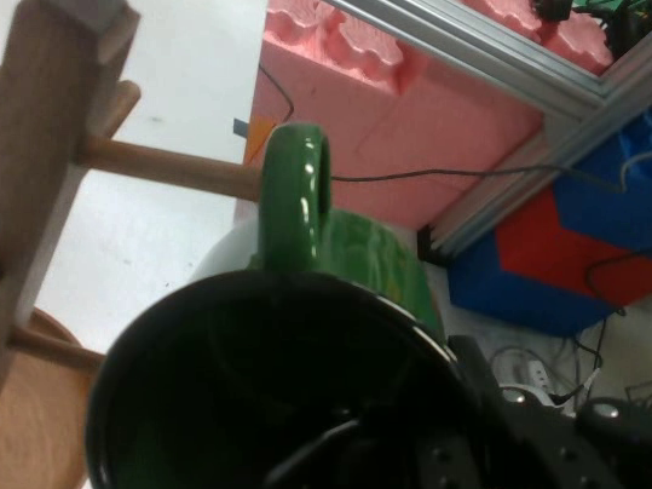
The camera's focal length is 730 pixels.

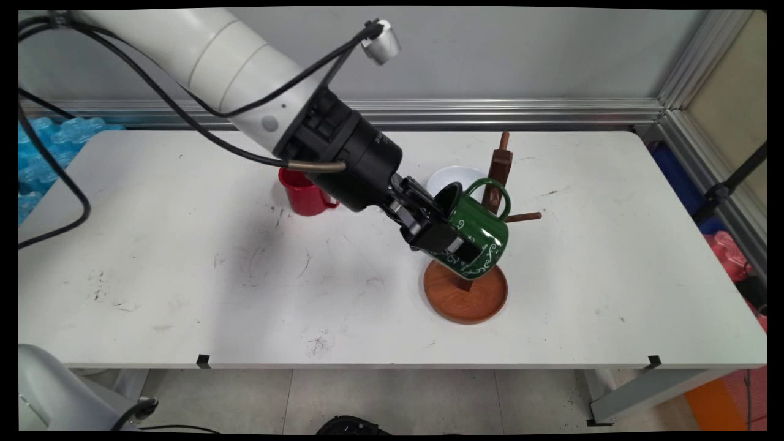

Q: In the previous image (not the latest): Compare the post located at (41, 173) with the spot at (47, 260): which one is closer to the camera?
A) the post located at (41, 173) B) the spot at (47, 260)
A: A)
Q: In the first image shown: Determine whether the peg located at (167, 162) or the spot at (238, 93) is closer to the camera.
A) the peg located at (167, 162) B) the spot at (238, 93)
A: A)
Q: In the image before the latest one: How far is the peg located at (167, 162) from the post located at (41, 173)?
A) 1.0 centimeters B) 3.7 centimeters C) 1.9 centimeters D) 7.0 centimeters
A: B)
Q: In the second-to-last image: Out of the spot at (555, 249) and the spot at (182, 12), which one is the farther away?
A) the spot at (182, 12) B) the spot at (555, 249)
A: B)
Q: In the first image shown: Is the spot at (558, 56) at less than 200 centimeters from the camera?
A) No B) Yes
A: B)
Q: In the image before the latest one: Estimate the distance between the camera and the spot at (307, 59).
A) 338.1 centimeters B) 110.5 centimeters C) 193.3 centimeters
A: B)
